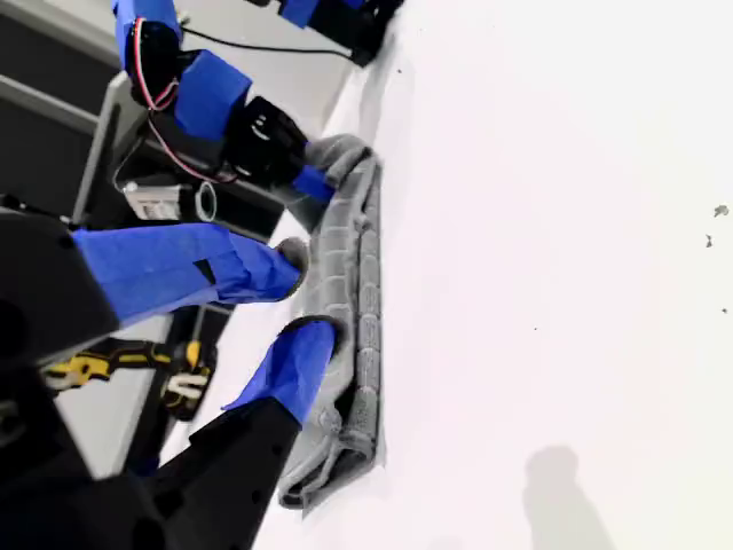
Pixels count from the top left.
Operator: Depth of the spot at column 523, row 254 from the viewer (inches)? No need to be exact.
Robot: The camera is 8 in from the spot at column 523, row 254.
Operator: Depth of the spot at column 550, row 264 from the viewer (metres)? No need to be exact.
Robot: Its depth is about 0.19 m.
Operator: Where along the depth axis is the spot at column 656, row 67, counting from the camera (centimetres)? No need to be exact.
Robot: The depth is 19 cm.
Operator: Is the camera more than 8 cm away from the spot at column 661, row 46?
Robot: Yes.
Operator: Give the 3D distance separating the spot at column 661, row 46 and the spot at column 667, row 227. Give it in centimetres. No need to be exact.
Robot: Somewhere around 8 cm.
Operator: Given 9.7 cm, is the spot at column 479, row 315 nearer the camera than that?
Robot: No.
